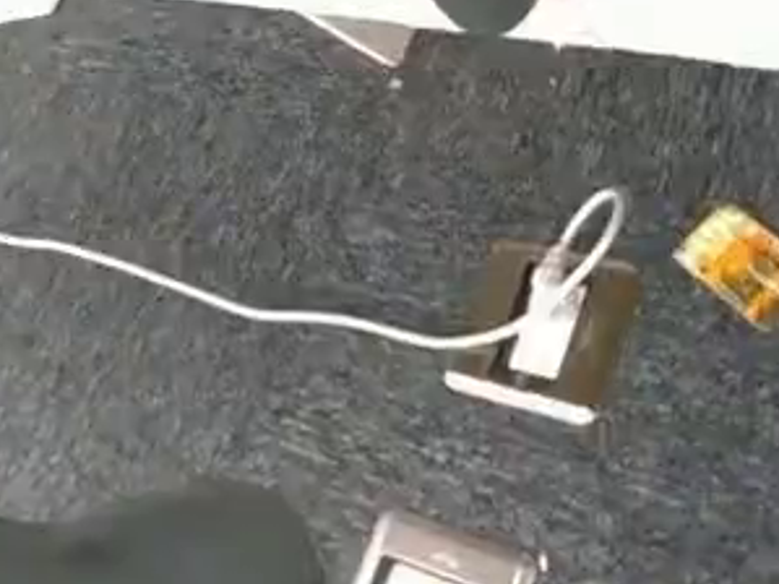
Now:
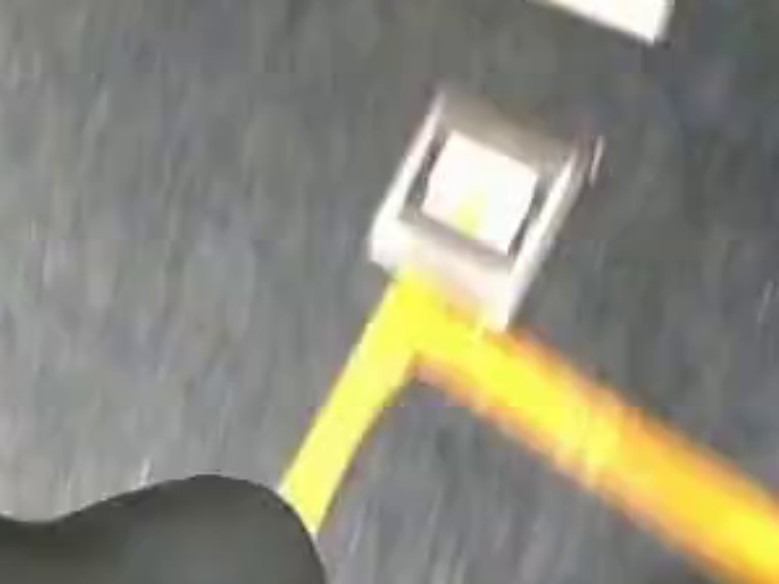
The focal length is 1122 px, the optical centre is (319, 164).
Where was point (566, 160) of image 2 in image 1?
[513, 571]
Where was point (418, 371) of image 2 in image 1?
out of view
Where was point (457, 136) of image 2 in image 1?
[402, 553]
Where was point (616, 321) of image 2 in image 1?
out of view
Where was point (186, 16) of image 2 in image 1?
[133, 454]
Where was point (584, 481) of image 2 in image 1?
out of view
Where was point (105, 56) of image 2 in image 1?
[53, 500]
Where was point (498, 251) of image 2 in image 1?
out of view
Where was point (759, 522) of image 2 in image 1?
out of view
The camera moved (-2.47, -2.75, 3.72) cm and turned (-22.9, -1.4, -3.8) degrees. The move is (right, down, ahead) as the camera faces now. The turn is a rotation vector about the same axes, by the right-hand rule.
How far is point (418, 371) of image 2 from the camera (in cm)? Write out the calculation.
Match in image 1: out of view, so can't triangulate
Estimated depth ~ 71.0 cm
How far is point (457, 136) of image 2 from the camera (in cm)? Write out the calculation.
Match in image 1: (402, 553)
Lens distortion: small
With the camera's turn undone = (402, 553) rotated by (22.9, 1.4, 3.8) degrees = (415, 96)
Shift in x = 415 - 457 = -42 px
Pixels from centre = 415 - 319 = 96 px
Depth = (focal length * move right - pixels from centre * move ahead) / shift = (1122 * (-2.47) - 96 * 3.72) / (-42) = (-2771.34 - 357.12) / (-42) = -3128.46 / (-42) = 74.5 cm
